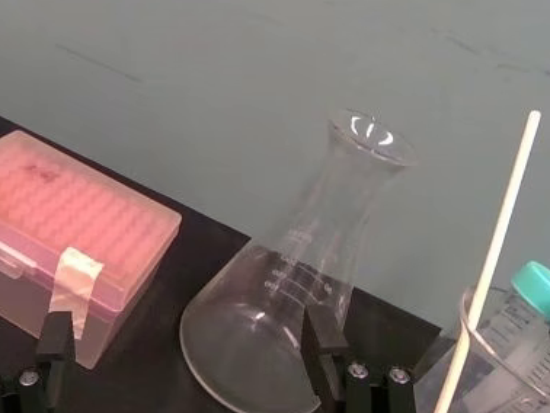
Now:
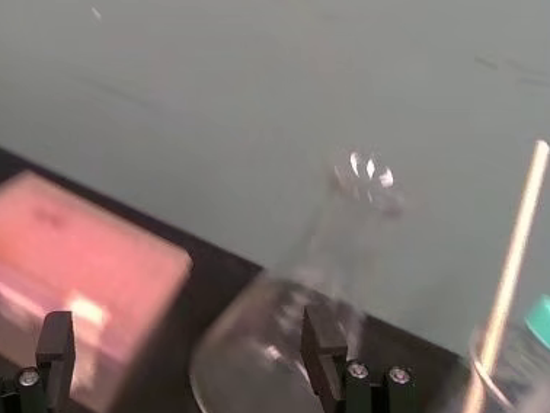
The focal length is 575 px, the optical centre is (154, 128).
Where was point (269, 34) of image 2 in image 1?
[258, 6]
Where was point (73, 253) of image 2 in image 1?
[64, 209]
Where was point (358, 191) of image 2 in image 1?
[360, 148]
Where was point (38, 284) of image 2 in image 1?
[29, 237]
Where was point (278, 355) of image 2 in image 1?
[265, 318]
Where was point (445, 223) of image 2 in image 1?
[421, 200]
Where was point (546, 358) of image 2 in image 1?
[531, 316]
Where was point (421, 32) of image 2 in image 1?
[408, 10]
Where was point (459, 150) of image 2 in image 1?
[438, 129]
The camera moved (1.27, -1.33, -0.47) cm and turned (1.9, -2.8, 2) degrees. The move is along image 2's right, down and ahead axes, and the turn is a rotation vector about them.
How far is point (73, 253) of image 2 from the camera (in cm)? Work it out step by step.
In image 1: (64, 209)
Lens distortion: small
With the camera's turn undone = (64, 209) rotated by (-1.9, 2.8, -2) degrees = (95, 231)
Shift in x = 95 - 73 = 22 px
Pixels from centre = 95 - 154 = -59 px
Depth = (focal length * move right - pixels from centre * move ahead) / shift = (575 * 1.27 - (-59) * (-0.47)) / 22 = (730.25 - 27.73) / 22 = 702.52 / 22 = 31.9 cm
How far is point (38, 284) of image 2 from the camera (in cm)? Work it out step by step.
In image 1: (29, 237)
Lens distortion: small
With the camera's turn undone = (29, 237) rotated by (-1.9, 2.8, -2) degrees = (62, 260)
Shift in x = 62 - 38 = 24 px
Pixels from centre = 62 - 154 = -92 px
Depth = (focal length * move right - pixels from centre * move ahead) / shift = (575 * 1.27 - (-92) * (-0.47)) / 24 = (730.25 - 43.24) / 24 = 687.01 / 24 = 28.6 cm
